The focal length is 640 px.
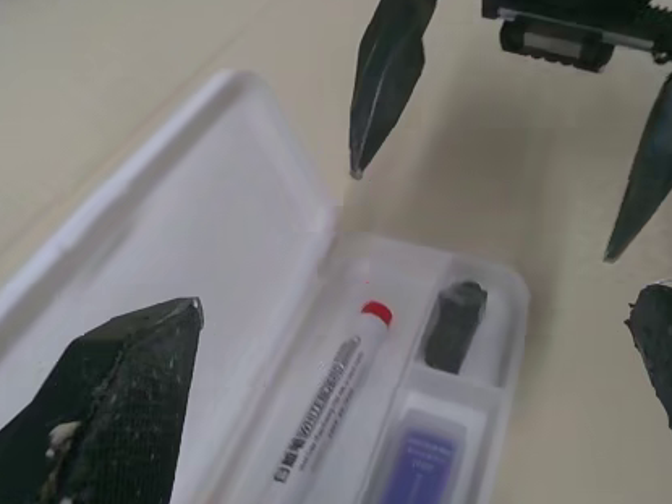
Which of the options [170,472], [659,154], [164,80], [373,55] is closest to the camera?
[170,472]

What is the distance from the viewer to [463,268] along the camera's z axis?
11.43 inches

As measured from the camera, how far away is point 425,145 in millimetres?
362

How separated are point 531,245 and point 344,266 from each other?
0.303 ft

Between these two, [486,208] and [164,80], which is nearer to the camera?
[486,208]

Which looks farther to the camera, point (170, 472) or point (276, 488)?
point (276, 488)

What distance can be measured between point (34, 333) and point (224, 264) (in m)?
0.07

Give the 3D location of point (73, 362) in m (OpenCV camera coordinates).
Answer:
(-0.030, 0.013, 0.075)

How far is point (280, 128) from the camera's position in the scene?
0.866 ft

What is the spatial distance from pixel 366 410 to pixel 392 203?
0.405ft

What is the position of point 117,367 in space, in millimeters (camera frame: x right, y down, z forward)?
(-24, 13, 73)

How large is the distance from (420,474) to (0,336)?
5.23 inches

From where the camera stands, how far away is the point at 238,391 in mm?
241

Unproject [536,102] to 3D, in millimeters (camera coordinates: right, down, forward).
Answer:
(124, -92, 386)

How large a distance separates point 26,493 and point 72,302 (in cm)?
13.7

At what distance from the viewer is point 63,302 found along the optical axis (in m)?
0.18

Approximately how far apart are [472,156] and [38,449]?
318mm

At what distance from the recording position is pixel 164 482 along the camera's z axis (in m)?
0.09

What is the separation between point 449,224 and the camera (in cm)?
31.5

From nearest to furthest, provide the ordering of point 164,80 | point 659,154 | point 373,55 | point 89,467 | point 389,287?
1. point 89,467
2. point 659,154
3. point 373,55
4. point 389,287
5. point 164,80

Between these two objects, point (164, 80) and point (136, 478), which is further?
point (164, 80)

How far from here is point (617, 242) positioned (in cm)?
16.6

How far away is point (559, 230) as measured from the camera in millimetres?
310
